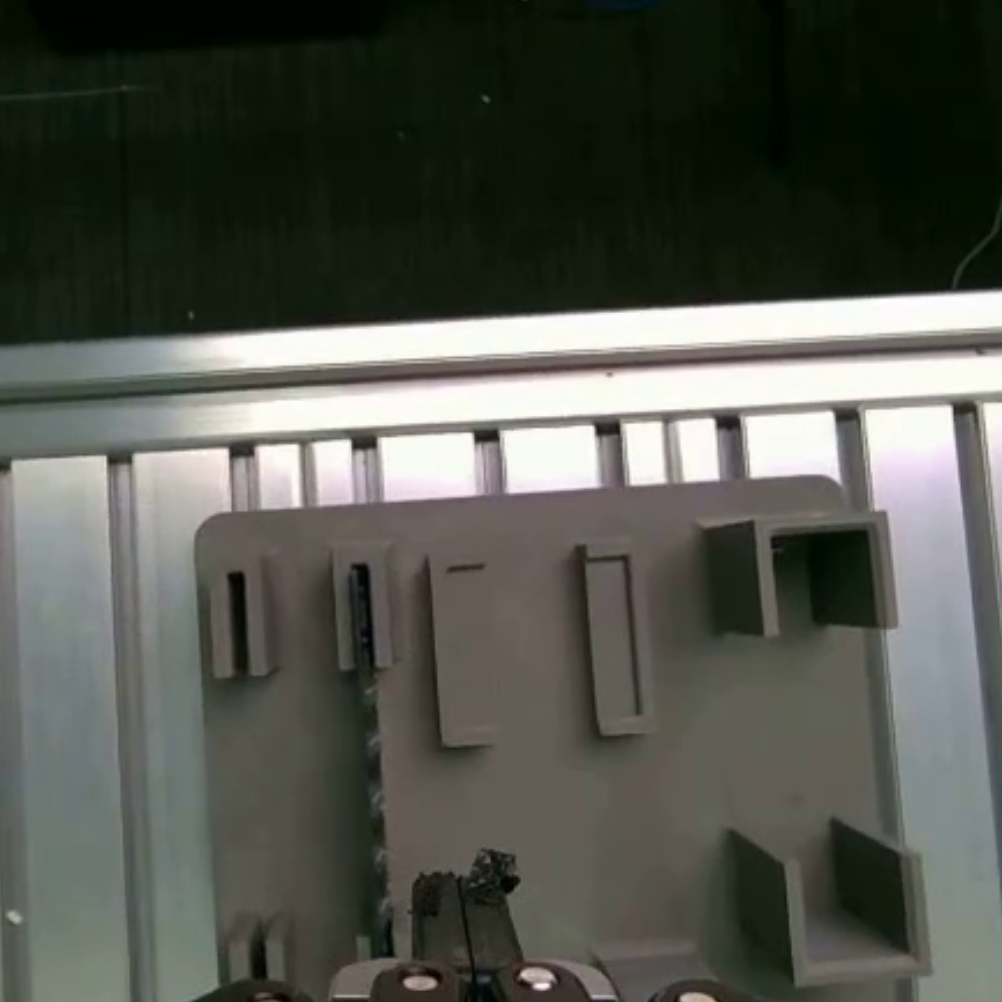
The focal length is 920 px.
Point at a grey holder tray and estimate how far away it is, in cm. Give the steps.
Location: (625, 702)
Endpoints: (210, 800), (875, 758)
Apparent span = √((875 - 210)² + (800 - 758)²) = 666 px
Actual span ≈ 20.9 cm
Depth = focal length · actual span / apparent span = 920 · 20.9 / 666 = 28.9 cm
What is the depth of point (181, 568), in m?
0.29
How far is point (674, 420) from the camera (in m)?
0.30
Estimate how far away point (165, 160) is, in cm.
112.5
